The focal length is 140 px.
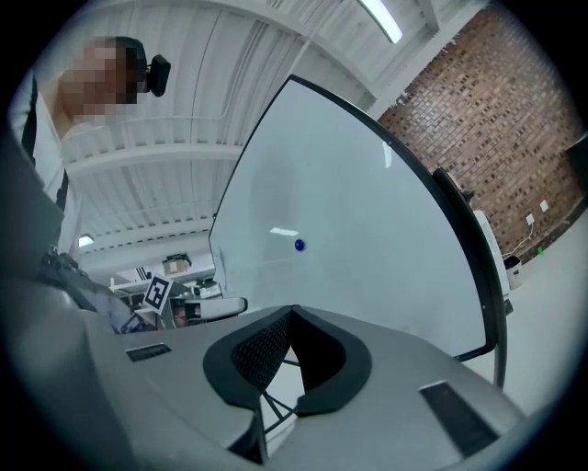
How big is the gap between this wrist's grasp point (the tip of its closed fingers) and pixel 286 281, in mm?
346

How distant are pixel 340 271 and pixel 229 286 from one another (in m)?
0.788

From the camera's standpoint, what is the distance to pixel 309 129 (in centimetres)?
33.9

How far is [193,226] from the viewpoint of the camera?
2683mm

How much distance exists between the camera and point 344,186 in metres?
0.286

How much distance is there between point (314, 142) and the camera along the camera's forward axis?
1.088 feet

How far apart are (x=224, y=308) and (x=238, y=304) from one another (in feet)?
0.075

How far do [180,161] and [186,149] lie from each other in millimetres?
322

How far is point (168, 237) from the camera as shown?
262.6 centimetres

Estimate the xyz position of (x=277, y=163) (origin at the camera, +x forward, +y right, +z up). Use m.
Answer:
(0.442, -0.047, 0.243)

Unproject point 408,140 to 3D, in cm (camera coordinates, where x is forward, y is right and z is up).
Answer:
(141.5, 167.7, 135.5)

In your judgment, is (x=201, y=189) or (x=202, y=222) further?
(x=202, y=222)

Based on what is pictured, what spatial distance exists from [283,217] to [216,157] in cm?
181.9

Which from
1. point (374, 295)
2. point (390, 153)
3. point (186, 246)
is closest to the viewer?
point (390, 153)

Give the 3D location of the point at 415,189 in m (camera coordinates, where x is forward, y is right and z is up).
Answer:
(0.188, 0.215, 0.079)

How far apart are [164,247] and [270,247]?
3.478m

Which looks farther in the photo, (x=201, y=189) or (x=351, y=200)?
(x=201, y=189)

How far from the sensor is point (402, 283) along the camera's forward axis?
210 millimetres

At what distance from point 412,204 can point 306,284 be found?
0.318 meters

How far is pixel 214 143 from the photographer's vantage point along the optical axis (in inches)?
61.65

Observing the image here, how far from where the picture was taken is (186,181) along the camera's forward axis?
1833mm

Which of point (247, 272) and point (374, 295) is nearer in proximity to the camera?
point (374, 295)

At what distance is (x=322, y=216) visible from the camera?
0.334 meters

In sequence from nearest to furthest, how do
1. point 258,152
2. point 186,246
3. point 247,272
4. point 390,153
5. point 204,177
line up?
1. point 390,153
2. point 258,152
3. point 247,272
4. point 204,177
5. point 186,246

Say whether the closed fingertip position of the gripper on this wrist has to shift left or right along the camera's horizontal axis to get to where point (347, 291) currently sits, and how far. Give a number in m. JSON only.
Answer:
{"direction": "right", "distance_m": 0.135}

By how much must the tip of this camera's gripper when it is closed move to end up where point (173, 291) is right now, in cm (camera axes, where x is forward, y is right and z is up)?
(7.9, -19.7, -4.4)

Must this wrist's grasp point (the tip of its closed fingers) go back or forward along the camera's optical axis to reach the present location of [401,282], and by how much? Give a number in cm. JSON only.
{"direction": "forward", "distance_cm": 10.6}
